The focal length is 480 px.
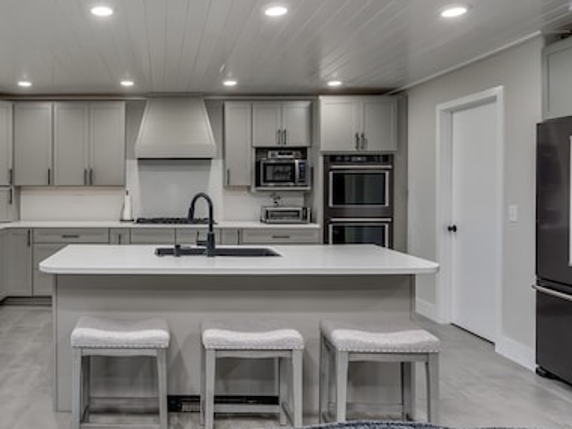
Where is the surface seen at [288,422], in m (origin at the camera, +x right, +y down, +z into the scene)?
(0.00, 1.16, 2.76)

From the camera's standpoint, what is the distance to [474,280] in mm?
4643

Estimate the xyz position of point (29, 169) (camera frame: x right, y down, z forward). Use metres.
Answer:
(-3.02, -0.53, 5.37)

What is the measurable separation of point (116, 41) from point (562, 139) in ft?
10.3

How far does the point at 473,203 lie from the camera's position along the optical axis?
15.2 ft

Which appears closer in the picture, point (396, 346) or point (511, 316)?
point (396, 346)

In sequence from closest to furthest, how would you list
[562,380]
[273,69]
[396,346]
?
[396,346], [562,380], [273,69]

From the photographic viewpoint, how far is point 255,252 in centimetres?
327

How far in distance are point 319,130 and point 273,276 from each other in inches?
117

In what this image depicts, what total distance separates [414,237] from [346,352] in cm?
323

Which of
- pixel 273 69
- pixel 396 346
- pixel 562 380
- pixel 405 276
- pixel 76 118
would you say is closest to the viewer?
pixel 396 346

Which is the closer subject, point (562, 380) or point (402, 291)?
point (402, 291)

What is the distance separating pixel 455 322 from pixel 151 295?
3348 millimetres

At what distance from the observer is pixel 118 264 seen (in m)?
2.59

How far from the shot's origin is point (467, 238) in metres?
4.72

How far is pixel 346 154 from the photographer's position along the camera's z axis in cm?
560

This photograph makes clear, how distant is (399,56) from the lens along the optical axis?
13.6 feet

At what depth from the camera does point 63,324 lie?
108 inches

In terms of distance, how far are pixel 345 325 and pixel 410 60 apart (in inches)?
106

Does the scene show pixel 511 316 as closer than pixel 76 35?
No

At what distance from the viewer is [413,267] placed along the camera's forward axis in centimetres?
274

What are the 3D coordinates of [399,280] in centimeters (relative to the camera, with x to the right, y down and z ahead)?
(66, 39, 296)

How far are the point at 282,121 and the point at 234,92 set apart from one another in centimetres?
66
